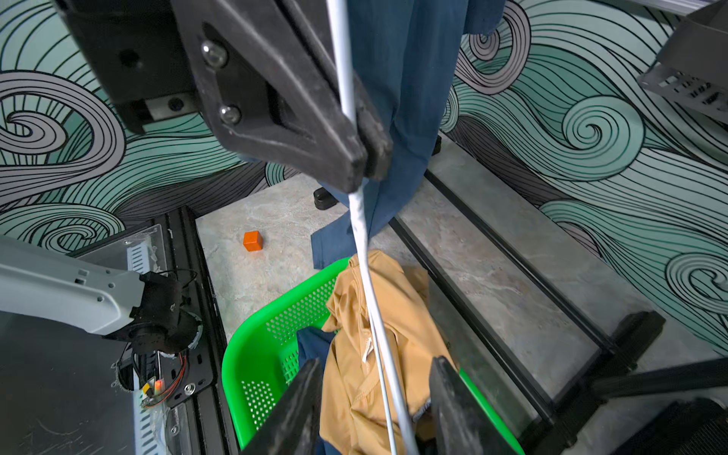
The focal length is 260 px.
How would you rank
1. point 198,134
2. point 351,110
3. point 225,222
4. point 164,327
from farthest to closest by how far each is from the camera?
point 225,222, point 198,134, point 164,327, point 351,110

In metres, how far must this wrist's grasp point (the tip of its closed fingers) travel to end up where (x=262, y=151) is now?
0.091

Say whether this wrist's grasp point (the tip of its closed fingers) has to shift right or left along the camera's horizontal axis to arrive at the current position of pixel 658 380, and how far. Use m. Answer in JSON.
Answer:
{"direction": "right", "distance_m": 0.320}

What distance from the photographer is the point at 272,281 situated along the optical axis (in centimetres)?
52.6

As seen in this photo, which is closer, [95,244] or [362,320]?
[362,320]

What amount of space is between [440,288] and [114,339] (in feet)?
1.673

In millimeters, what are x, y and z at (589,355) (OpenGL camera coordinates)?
(375, -208, -438)

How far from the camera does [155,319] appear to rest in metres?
0.348

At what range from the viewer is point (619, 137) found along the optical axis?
18.09 inches

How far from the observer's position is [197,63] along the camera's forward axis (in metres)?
0.091

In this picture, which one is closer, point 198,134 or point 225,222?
point 198,134

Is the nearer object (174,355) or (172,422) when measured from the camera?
(172,422)

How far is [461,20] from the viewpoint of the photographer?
0.400 m

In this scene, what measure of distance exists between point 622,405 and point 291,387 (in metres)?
0.566

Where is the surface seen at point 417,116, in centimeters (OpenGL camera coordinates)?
(8.7, 18.8, -47.6)

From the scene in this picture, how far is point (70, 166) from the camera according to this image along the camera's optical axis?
48.2cm

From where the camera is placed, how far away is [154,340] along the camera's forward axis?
0.359m

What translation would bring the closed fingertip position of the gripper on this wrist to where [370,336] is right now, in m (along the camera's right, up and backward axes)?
(-0.001, -0.071, -0.204)

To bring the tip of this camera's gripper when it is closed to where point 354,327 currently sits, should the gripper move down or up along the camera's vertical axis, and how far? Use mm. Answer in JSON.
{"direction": "down", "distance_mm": 81}

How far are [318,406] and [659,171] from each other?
631 millimetres

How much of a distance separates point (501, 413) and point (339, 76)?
49.6cm

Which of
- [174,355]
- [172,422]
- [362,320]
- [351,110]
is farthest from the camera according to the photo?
[174,355]

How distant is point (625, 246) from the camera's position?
0.518 m

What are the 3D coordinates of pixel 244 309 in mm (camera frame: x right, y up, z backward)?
(-244, -153, -495)

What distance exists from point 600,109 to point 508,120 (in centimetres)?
18.5

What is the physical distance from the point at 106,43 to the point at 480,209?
0.648 meters

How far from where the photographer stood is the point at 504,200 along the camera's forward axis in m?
0.638
